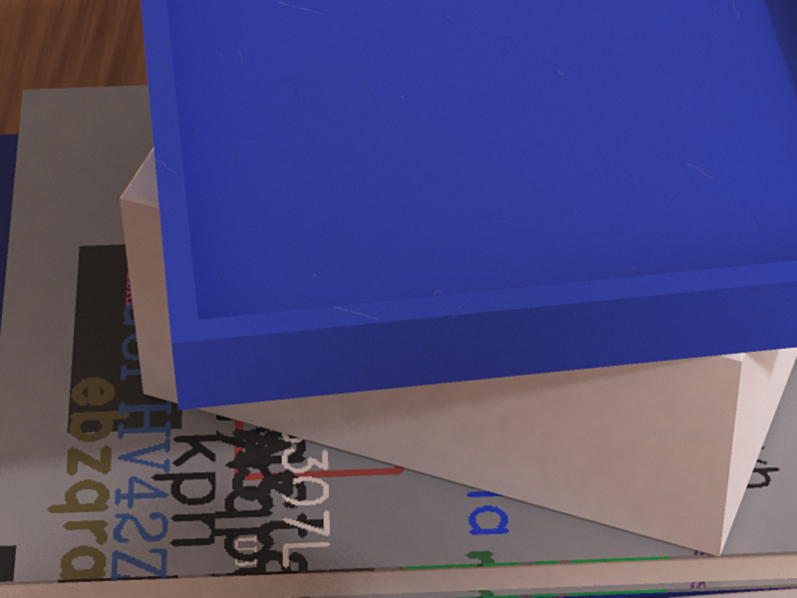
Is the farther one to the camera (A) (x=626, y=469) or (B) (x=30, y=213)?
(B) (x=30, y=213)

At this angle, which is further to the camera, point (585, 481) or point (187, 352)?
point (585, 481)

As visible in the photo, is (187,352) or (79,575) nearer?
(187,352)

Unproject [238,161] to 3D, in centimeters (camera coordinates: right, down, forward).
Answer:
(-3.0, -2.6, 50.4)

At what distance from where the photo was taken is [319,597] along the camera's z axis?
519 mm

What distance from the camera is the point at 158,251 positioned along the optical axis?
51.0 cm

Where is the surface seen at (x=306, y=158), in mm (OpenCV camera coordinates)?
(-17, -26, 505)

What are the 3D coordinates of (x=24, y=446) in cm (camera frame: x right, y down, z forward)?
(-7.5, 2.9, 53.4)

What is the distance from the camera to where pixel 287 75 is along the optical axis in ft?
1.711

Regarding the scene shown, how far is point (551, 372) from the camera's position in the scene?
1.540 feet

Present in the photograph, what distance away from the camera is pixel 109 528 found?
0.519 metres

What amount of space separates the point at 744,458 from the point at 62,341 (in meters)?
0.145

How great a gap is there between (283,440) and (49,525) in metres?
0.050

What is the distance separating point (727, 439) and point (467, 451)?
5.6 cm

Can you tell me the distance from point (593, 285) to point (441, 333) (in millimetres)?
27

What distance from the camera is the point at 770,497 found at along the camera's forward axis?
522mm

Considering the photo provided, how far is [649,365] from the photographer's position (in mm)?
481

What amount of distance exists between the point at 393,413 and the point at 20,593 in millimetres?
80

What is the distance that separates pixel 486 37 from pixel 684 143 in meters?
0.049

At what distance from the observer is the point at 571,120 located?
1.677 ft

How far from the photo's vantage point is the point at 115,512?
1.712 feet

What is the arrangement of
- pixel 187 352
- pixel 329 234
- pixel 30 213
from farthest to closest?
pixel 30 213
pixel 329 234
pixel 187 352

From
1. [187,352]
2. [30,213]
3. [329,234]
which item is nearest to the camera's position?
[187,352]
